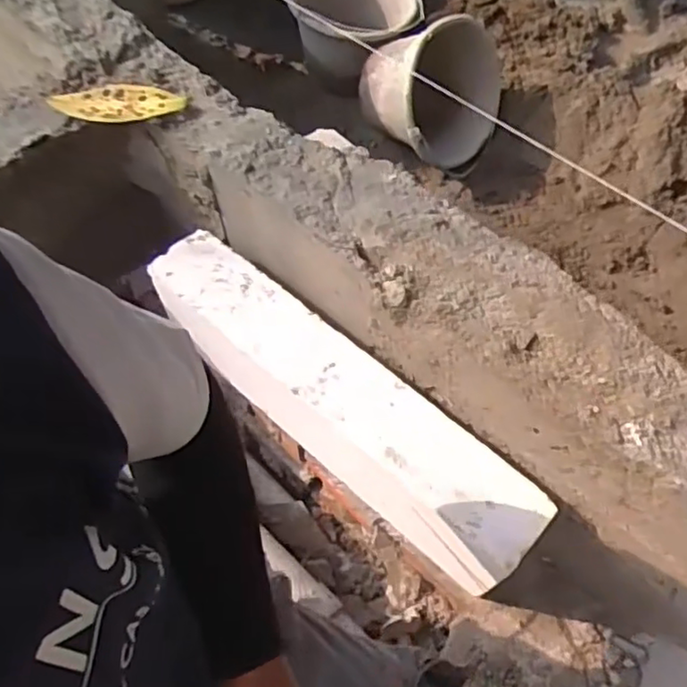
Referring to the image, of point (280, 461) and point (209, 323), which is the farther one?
point (280, 461)

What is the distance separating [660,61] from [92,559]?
4.917 ft

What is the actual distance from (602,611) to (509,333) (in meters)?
0.394

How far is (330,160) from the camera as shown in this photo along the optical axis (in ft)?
2.520

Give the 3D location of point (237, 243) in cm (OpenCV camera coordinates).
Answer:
(-13.9, -13.2, 84.5)

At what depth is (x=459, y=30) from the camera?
1148 millimetres

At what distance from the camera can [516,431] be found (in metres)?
0.695

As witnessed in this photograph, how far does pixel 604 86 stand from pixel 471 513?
992 mm

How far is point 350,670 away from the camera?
23.99 inches

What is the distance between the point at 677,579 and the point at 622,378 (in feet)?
0.729

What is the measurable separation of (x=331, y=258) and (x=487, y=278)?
17.1 cm

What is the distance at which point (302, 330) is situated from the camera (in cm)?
77.9

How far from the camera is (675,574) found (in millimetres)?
662

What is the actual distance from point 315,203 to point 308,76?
83.6 cm

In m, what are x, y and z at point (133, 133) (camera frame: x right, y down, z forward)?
(-0.271, -0.271, 0.830)

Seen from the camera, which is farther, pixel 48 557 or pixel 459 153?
pixel 459 153

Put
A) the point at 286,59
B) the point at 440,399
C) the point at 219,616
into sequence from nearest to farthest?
the point at 219,616 < the point at 440,399 < the point at 286,59

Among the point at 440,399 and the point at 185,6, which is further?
the point at 185,6

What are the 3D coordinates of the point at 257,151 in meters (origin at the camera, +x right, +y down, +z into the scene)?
(-0.103, -0.229, 0.768)

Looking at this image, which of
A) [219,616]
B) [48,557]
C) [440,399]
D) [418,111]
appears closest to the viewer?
[48,557]

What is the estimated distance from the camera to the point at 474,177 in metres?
1.343

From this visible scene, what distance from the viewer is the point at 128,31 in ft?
2.842

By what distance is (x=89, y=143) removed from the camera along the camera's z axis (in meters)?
0.824
